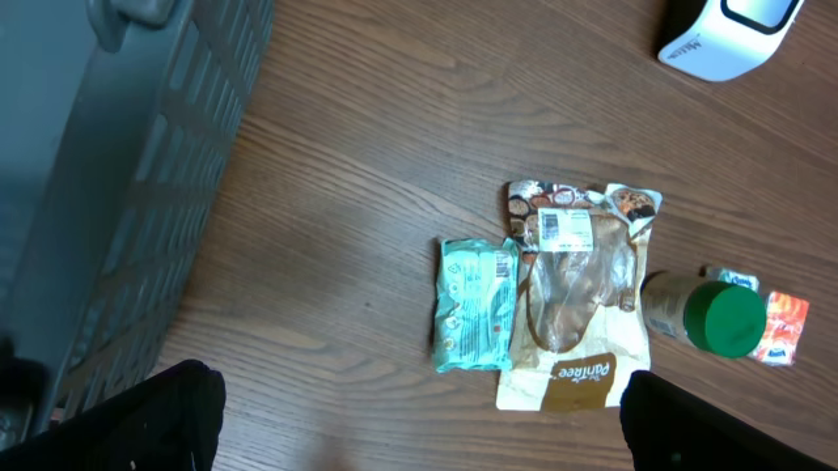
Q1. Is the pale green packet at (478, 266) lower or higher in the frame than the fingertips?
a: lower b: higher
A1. b

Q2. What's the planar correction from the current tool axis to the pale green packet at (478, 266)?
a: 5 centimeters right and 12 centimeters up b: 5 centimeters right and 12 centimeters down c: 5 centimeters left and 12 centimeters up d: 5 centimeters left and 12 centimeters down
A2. b

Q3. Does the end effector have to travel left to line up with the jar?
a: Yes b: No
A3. b

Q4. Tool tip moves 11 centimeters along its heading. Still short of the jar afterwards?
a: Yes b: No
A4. a

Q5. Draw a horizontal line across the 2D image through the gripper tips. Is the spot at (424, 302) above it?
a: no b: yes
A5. b

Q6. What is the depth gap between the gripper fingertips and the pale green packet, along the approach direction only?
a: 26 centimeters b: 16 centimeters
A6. a

